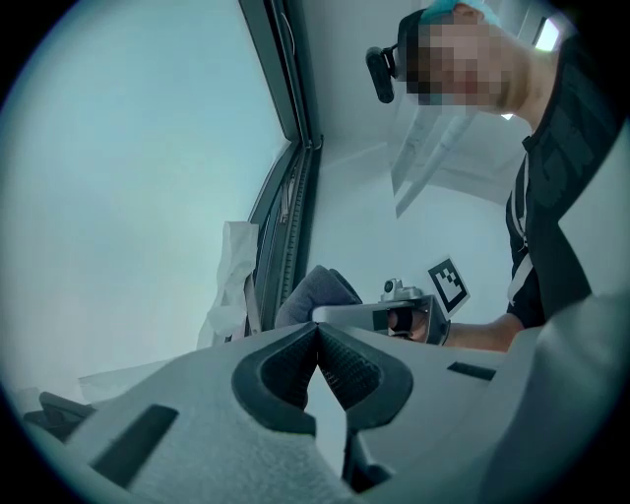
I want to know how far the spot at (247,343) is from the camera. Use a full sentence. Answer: The distance between the lens and the spot at (247,343) is 0.072 m.
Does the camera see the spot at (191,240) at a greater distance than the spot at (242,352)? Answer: yes
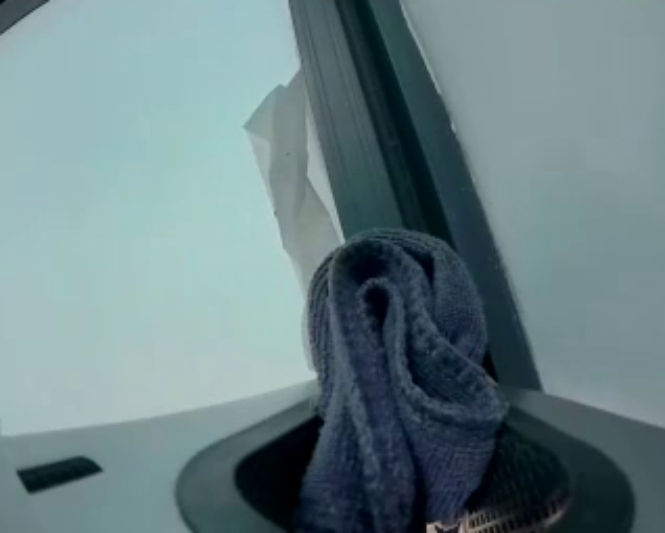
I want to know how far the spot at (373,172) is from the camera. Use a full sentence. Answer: The distance between the lens and the spot at (373,172) is 0.156 m.
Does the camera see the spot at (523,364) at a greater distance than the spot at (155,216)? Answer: no
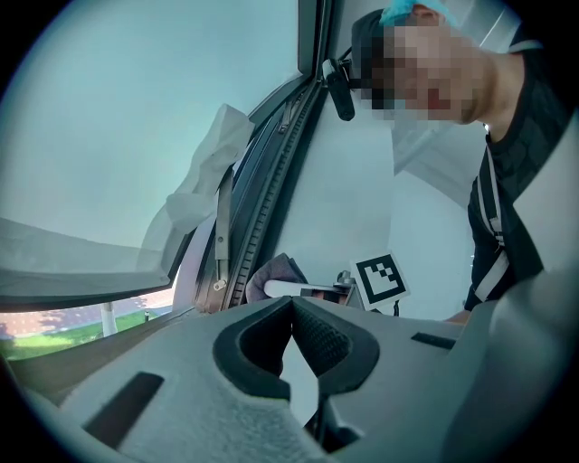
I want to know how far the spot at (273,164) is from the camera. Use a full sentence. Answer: The distance between the lens and the spot at (273,164) is 0.282 m.
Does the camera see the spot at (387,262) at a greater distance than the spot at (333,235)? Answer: no
